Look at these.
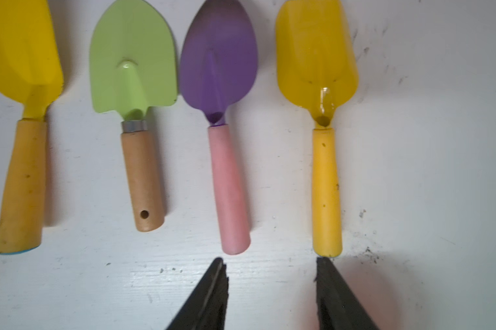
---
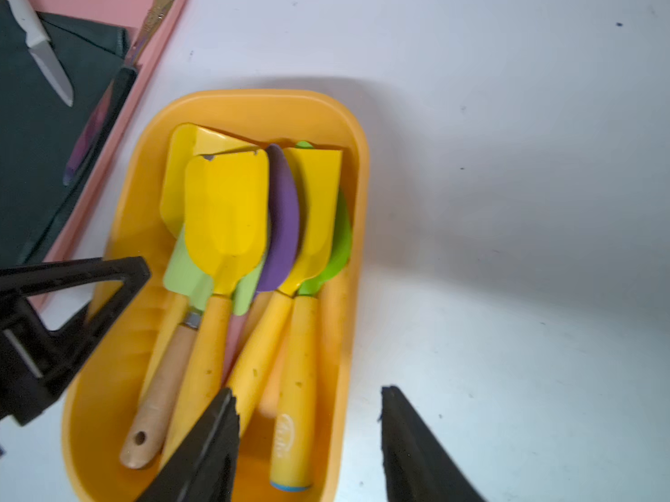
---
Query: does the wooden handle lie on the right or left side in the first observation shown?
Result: left
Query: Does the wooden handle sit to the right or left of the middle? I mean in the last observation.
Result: left
